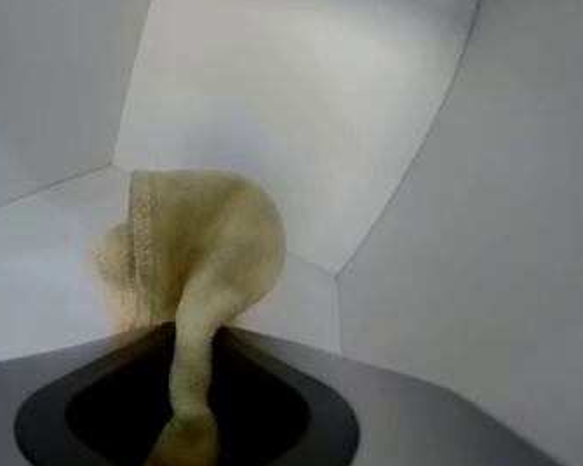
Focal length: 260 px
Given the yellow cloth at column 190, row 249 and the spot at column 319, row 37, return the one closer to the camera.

the yellow cloth at column 190, row 249

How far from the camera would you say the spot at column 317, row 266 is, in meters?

~0.256 m

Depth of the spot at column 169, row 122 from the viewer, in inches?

~8.1 in

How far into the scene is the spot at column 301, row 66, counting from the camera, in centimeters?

~18.1 cm

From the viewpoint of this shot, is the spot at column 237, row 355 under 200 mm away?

yes

